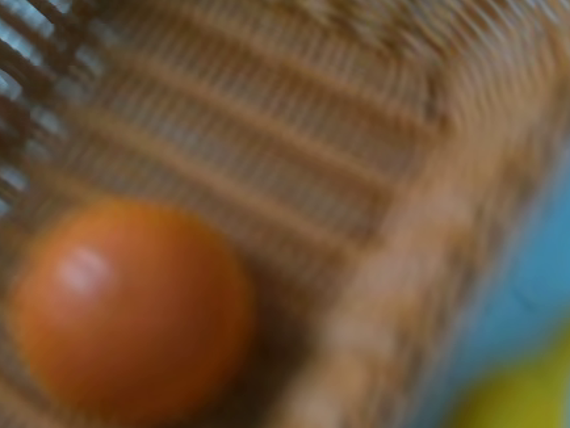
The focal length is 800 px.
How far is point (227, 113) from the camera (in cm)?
27.1
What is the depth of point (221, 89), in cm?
27.3
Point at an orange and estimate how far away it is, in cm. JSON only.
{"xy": [129, 311], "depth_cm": 22.0}
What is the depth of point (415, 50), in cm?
26.1
